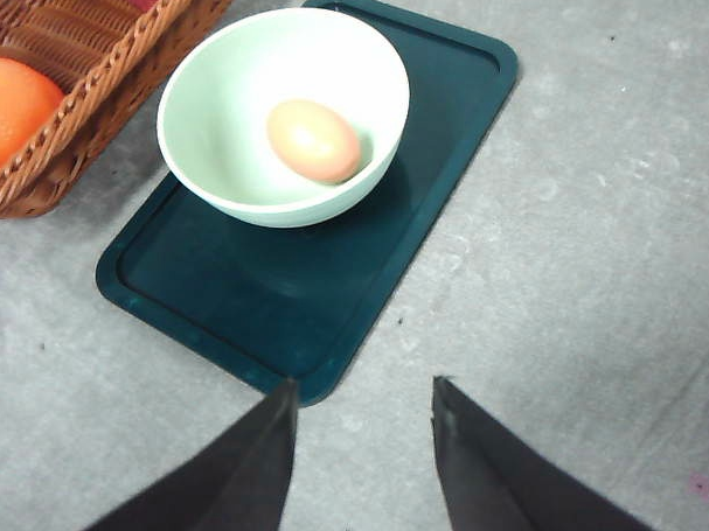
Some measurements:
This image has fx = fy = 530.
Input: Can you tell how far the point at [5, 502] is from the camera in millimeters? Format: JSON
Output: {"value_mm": 274}
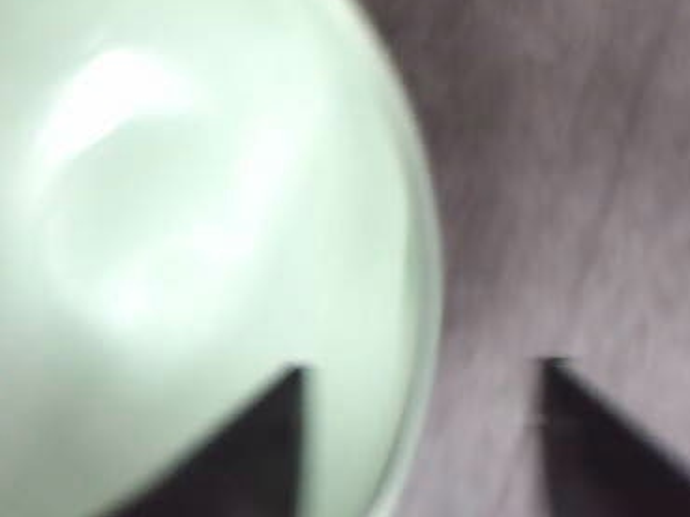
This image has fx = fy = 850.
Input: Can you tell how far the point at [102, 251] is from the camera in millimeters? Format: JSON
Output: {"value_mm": 190}
